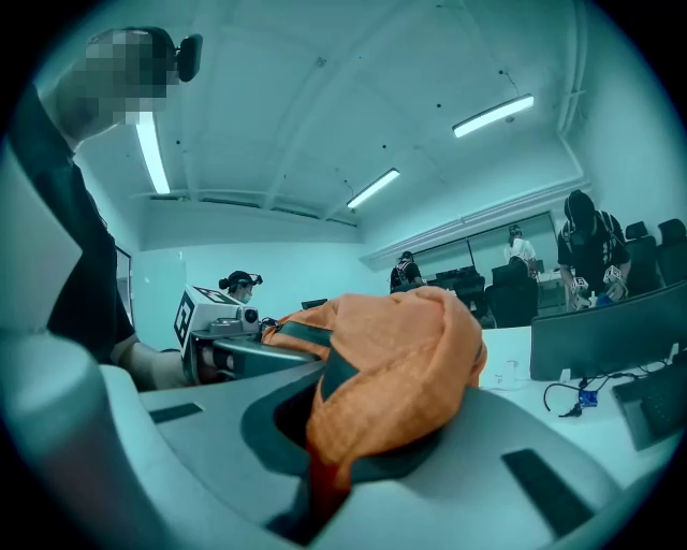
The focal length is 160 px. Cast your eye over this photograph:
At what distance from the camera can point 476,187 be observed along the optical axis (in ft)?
7.631

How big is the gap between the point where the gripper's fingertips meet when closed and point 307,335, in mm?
33

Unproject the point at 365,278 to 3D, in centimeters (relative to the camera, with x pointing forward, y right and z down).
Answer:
(412.4, 51.9, 2.3)

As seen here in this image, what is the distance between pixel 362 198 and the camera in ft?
9.020

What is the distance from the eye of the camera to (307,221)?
3611 millimetres

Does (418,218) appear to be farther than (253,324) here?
Yes

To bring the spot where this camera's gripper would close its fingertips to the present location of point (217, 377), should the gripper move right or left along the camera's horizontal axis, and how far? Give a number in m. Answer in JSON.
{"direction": "left", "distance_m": 0.145}

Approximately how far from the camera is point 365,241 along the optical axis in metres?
4.443

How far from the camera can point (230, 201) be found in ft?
8.865

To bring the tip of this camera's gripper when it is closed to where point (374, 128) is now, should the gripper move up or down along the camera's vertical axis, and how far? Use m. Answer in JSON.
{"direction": "up", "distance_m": 2.271}

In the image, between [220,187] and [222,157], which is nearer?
[222,157]

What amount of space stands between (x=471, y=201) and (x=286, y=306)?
3976 millimetres

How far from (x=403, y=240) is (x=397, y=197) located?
1143 mm

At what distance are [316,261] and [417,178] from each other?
2803 millimetres

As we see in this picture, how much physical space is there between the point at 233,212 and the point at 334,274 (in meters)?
2.458

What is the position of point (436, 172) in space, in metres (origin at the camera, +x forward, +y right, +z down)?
(2.656, 1.821, -2.111)

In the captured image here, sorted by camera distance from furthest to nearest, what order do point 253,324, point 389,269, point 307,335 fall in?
point 389,269, point 253,324, point 307,335

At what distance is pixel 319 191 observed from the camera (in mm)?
3174

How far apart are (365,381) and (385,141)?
10.257 ft

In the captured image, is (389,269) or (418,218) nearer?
(418,218)

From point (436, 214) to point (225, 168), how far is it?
157.62 inches

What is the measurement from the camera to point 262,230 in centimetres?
291.9

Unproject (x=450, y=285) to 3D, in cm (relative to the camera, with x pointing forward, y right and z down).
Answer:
(310.0, 223.6, 15.5)

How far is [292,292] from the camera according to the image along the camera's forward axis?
290.7cm

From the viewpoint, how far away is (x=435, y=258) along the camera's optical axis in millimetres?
3541

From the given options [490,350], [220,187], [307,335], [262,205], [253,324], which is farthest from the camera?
[262,205]

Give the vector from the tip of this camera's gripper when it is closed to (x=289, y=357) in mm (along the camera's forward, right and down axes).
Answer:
(11, -37, 10)
